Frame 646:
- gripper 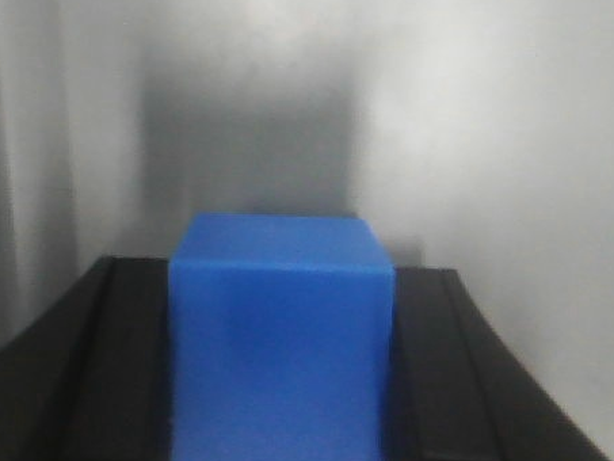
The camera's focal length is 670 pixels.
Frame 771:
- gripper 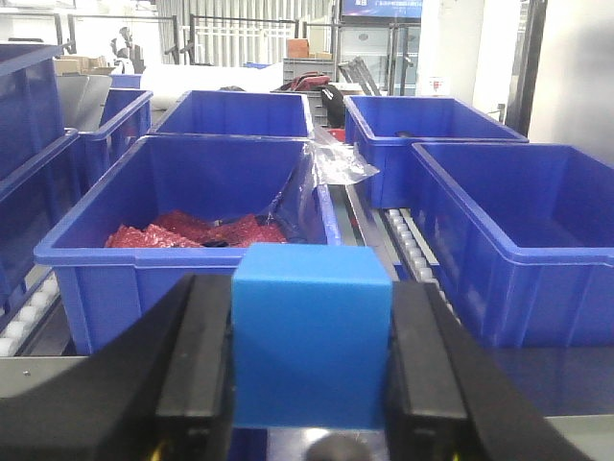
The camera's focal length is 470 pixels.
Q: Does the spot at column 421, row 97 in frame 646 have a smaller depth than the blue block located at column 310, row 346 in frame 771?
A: No
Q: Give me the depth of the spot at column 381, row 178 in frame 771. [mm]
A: 1028 mm
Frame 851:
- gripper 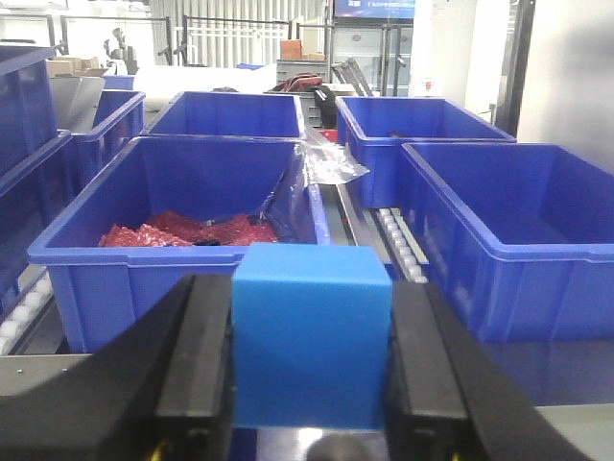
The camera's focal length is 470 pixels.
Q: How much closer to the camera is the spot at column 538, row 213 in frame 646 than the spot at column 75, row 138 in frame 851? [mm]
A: 805 mm
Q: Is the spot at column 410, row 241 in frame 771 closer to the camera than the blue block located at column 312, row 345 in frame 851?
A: No
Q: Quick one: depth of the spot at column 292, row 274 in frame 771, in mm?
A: 97 mm
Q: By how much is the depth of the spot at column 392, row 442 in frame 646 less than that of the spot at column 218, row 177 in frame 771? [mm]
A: 880 mm
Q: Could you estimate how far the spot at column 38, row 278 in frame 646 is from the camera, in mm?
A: 136 mm
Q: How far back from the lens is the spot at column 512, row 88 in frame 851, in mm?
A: 1266 mm
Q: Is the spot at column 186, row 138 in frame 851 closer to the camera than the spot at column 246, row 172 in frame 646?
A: No
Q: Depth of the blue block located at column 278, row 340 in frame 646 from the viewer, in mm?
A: 101 mm
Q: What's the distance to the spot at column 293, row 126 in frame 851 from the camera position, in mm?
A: 1346 mm
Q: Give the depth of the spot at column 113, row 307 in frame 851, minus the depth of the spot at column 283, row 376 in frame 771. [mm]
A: 470 mm
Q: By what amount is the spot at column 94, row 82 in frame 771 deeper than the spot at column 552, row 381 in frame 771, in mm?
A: 700 mm
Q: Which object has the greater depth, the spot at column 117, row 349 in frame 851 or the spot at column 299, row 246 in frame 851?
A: The spot at column 299, row 246 in frame 851
